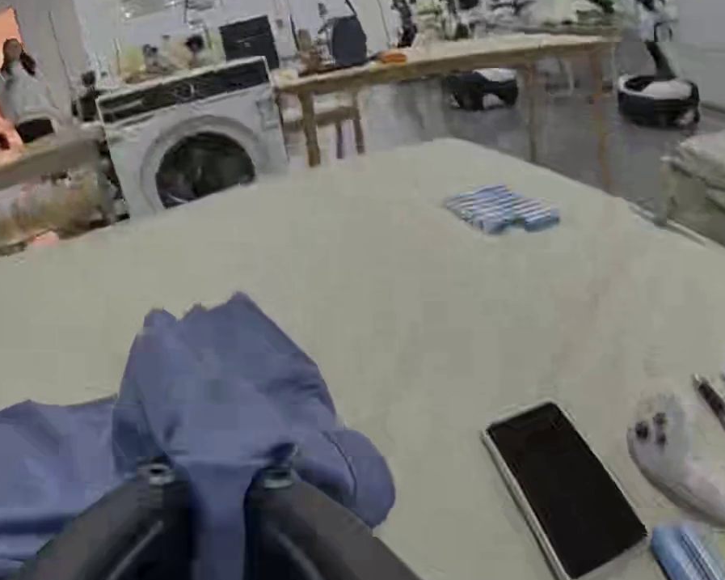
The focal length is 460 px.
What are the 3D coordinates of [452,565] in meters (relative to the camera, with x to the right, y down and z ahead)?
(0.078, 0.196, 0.301)

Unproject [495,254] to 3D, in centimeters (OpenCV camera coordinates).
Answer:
(19.4, -4.7, 66.1)

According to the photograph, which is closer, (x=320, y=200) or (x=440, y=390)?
(x=440, y=390)

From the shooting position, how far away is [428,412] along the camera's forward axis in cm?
42.9

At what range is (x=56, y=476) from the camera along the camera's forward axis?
342 mm

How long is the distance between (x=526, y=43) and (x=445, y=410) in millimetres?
2035

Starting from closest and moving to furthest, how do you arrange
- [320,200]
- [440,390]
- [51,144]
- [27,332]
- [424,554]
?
[424,554] < [440,390] < [27,332] < [320,200] < [51,144]

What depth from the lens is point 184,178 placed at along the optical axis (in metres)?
1.480

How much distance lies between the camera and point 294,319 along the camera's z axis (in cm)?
56.7

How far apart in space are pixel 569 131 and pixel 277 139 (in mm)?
2696

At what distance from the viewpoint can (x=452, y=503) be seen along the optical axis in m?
0.345

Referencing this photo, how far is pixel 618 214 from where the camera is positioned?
0.724m

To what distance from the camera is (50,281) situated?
71.1cm

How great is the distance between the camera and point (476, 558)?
0.304 metres

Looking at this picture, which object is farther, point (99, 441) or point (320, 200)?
point (320, 200)

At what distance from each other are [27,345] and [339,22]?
6.371 feet

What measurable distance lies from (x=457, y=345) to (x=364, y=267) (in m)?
0.210

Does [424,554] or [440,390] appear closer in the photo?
[424,554]

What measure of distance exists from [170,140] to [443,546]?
1.431 metres

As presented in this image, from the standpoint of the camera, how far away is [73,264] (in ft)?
2.550

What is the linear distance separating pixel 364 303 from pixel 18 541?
0.461 meters

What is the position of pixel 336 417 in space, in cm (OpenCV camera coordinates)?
(-2.0, 11.9, 42.5)

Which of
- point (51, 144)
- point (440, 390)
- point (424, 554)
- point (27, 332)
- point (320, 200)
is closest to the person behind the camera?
point (424, 554)
